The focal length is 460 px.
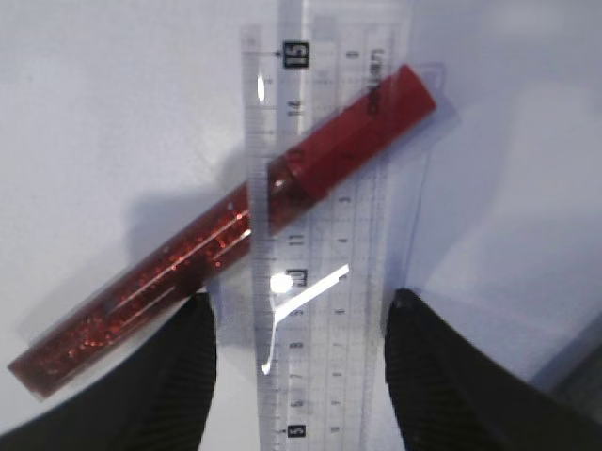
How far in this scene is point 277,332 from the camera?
11.8 cm

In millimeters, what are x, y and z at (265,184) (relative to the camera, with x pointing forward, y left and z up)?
(100, 8, 5)

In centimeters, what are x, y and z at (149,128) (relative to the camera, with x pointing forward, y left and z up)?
(11.1, 3.7, 1.9)

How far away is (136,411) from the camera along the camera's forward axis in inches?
2.75

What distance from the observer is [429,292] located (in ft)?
0.394

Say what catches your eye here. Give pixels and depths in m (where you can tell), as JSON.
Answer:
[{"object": "red glitter glue tube", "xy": [170, 283], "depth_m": 0.114}, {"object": "clear ruler", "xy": [324, 283]}]

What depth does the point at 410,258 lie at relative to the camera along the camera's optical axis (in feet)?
0.385

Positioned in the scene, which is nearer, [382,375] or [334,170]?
[334,170]

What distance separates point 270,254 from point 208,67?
4.5cm

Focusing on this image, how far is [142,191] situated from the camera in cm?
11.6

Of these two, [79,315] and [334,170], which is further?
[79,315]

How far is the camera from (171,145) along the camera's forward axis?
0.367 feet

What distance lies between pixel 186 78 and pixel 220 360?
7.7cm

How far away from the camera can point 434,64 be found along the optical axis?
0.102 m

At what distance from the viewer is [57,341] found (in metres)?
0.121

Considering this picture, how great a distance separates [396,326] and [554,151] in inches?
2.13

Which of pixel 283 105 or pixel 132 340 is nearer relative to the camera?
pixel 283 105

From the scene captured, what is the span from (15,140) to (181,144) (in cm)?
4.1
